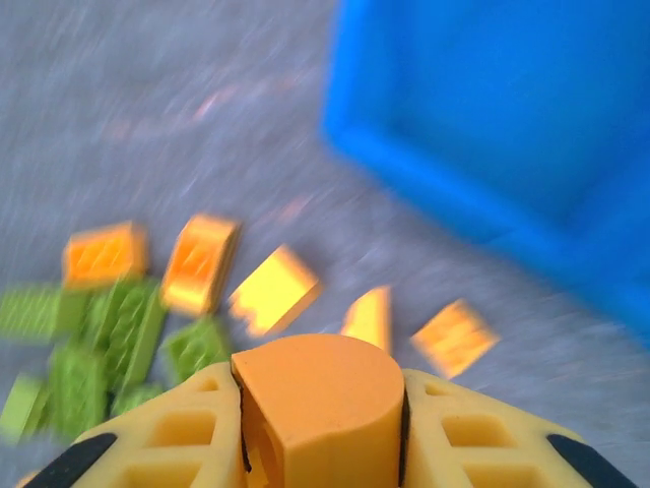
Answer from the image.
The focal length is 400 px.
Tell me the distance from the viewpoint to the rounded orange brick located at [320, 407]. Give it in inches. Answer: Approximately 2.6 in.
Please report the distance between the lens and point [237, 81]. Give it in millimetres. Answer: Its depth is about 307 mm.
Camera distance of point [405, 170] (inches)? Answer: The camera is 8.2 in from point [405, 170].
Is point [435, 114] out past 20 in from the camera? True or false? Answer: false
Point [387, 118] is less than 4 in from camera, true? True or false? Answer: false
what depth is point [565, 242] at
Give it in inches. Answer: I'd estimate 7.2 in.
